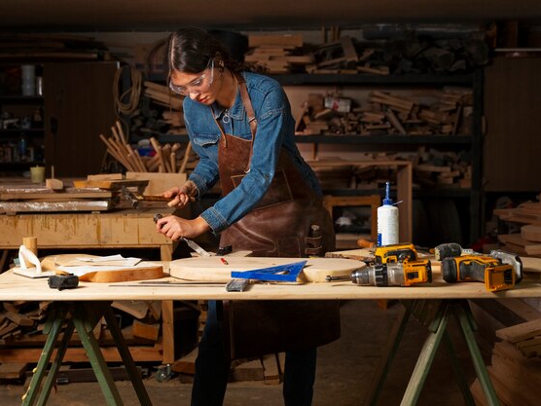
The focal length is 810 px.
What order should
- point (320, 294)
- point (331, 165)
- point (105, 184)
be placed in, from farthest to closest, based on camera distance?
point (331, 165)
point (105, 184)
point (320, 294)

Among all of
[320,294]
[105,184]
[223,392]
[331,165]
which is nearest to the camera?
[320,294]

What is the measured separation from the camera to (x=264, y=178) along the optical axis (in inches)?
123

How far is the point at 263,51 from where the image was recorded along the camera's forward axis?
331 inches

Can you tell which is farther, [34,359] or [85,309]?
[34,359]

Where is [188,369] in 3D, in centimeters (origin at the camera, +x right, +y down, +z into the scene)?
(-49, 99, 484)

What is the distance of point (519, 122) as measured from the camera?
868 centimetres

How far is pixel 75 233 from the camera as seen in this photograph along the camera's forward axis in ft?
15.3

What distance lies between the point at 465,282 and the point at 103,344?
2.75 meters

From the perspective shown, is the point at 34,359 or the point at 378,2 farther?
the point at 378,2

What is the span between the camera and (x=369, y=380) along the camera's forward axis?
16.1 ft

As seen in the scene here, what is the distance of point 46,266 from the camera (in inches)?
123

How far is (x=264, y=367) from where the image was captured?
16.1ft

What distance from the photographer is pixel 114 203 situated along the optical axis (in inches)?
189

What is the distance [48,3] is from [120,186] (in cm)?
368

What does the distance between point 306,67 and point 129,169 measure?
2.35 m

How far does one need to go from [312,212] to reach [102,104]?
576cm

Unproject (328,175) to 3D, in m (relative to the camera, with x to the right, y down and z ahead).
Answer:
(0.59, -0.28, 8.34)

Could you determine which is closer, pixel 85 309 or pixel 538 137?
pixel 85 309

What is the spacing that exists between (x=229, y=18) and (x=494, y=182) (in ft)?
10.9

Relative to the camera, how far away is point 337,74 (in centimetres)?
838

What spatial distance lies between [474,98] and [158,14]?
3402 millimetres

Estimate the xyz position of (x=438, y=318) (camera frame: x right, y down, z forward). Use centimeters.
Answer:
(57, 39, 277)
